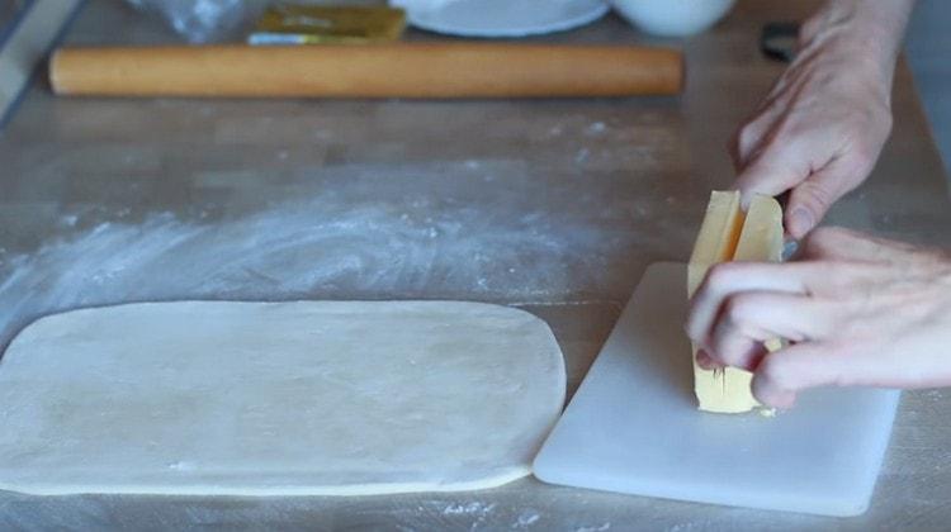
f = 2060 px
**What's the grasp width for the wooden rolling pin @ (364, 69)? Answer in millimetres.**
It measures about 34 millimeters.

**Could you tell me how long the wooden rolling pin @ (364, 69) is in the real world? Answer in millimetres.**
That's around 464 millimeters.

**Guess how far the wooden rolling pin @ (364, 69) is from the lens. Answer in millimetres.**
About 1516 millimeters.

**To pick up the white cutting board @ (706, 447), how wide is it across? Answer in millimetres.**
Roughly 172 millimeters.

